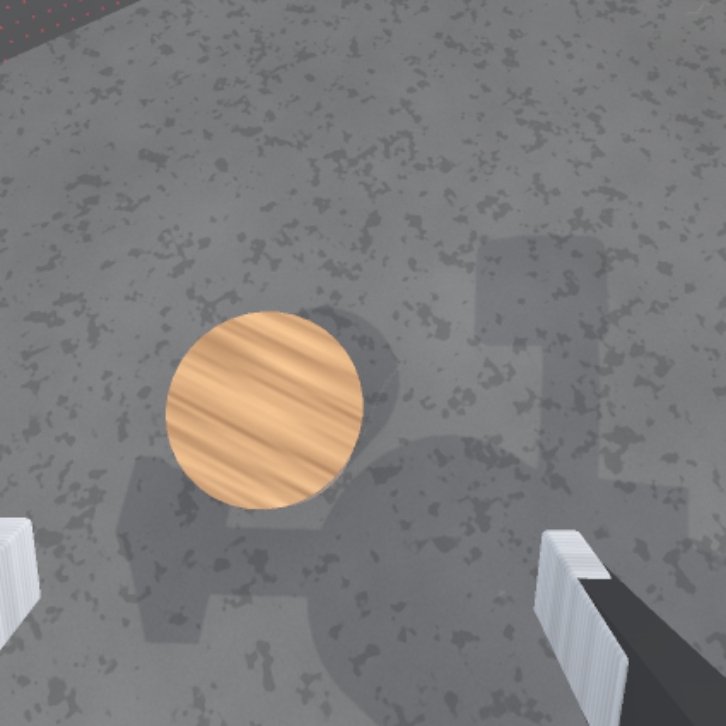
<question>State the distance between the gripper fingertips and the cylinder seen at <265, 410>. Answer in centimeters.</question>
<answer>It's 3.1 cm.</answer>
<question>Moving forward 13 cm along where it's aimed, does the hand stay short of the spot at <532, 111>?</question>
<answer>no</answer>
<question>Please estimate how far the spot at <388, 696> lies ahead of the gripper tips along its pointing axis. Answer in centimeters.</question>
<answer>1.2 cm more.</answer>
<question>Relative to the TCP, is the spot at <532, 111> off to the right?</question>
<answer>yes</answer>
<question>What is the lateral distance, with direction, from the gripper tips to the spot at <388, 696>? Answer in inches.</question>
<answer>Roughly 0.9 in to the right.</answer>
